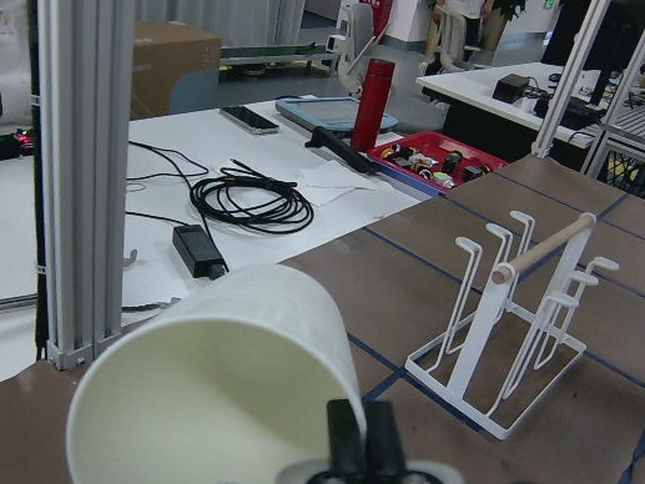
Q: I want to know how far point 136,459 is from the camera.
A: 18.0 cm.
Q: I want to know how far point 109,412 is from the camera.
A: 17.3 cm.
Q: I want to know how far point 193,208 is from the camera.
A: 104.3 cm.
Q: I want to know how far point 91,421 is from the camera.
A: 16.6 cm.
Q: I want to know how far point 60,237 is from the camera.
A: 48.4 cm.
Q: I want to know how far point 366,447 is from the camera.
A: 13.9 cm.
